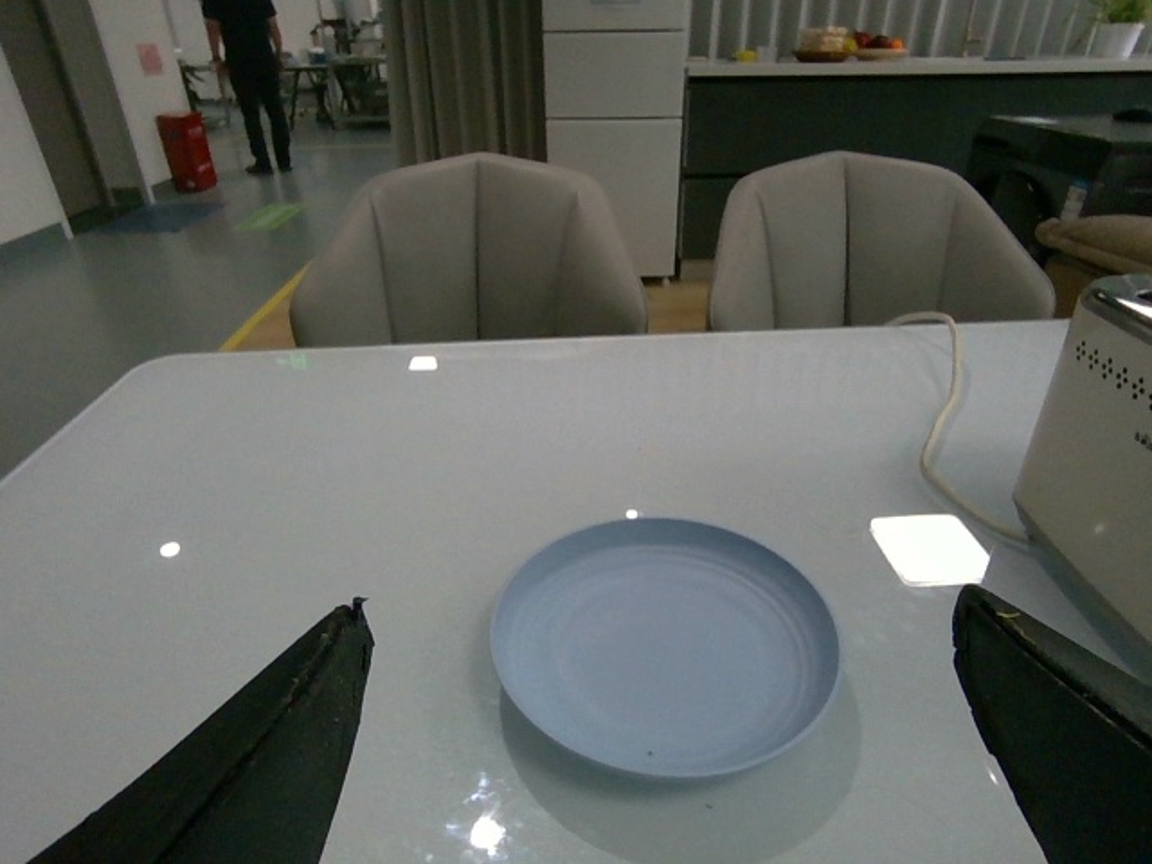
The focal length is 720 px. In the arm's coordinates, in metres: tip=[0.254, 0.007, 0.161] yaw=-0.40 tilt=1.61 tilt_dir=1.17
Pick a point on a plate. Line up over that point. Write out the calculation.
Plate: at (661, 647)
Spot straight below the gripper: below the picture
Offset right in the picture ≈ 0.050 m
Offset up in the picture ≈ 0.239 m
Picture right, in the arm's axes = (cos(yaw), sin(yaw)) = (cos(-0.40), sin(-0.40)) = (0.921, -0.389)
Picture up, in the arm's axes = (-sin(yaw), cos(yaw)) = (0.389, 0.921)
Move = offset right × picture right + offset up × picture up = 0.050 × (0.921, -0.389) + 0.239 × (0.389, 0.921) = (0.139, 0.201) m
Target = tip + move = (0.254, 0.007) + (0.139, 0.201) = (0.393, 0.208) m
Length of the move = √(0.139² + 0.201²) = 0.244 m
Already lined up (within 0.02 m)? 0.244 ≥ 0.02, so no
